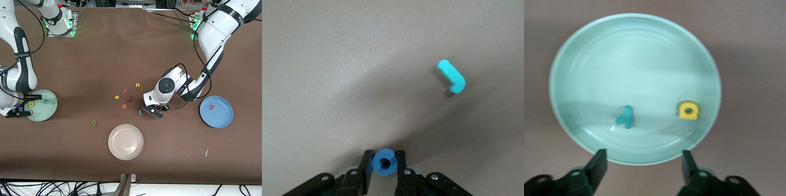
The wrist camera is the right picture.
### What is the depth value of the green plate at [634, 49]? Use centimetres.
Around 18.0 centimetres.

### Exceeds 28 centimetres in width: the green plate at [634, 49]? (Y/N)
N

